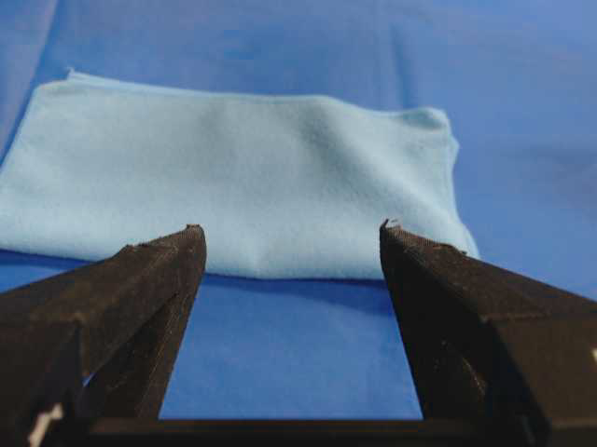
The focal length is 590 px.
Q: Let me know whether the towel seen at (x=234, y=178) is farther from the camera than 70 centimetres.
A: no
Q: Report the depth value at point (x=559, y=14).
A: 51.0 centimetres
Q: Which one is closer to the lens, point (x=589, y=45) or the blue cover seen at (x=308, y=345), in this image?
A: the blue cover seen at (x=308, y=345)
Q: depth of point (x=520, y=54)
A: 47.8 centimetres
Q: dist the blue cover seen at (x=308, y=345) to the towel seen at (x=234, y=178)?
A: 12.2 centimetres
